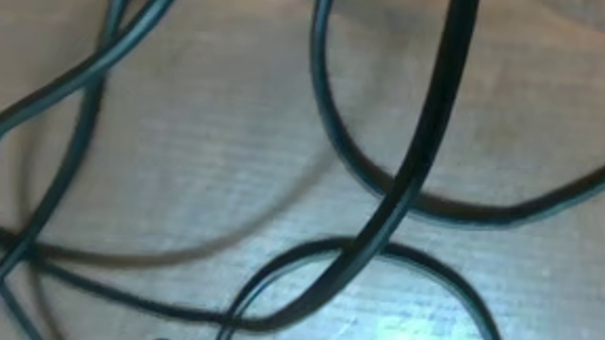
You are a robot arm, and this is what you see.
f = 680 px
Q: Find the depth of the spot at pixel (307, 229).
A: 8.8 inches
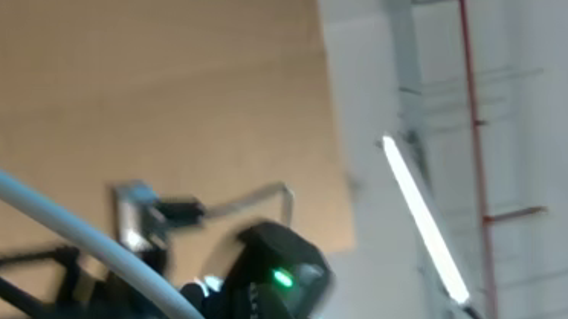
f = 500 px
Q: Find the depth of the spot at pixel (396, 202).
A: 145.8 inches
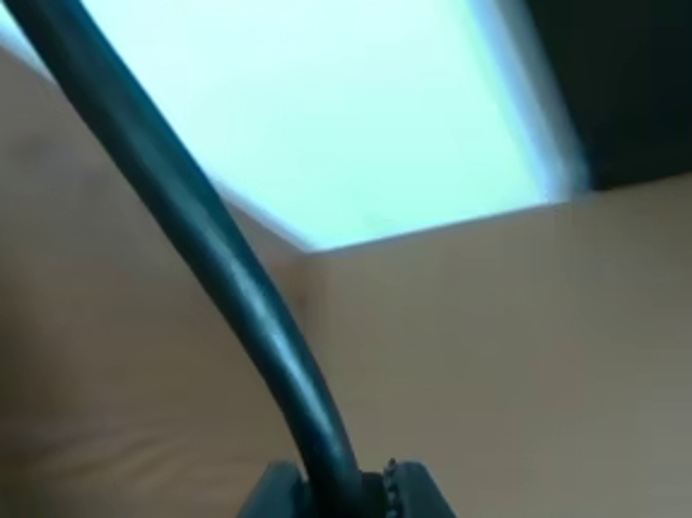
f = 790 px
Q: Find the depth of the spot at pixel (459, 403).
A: 39.1 inches
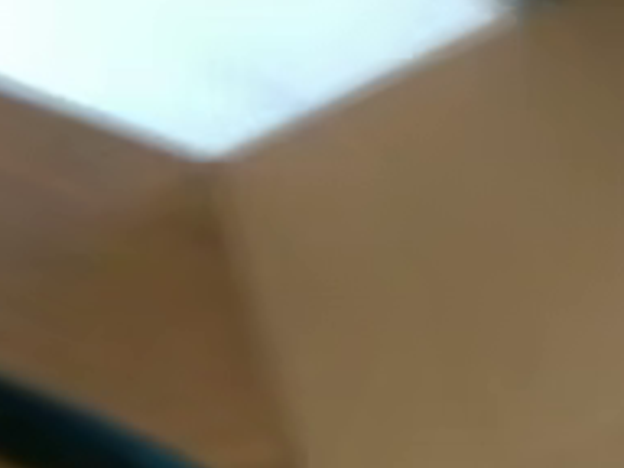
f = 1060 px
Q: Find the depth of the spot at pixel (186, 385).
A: 38.6 inches
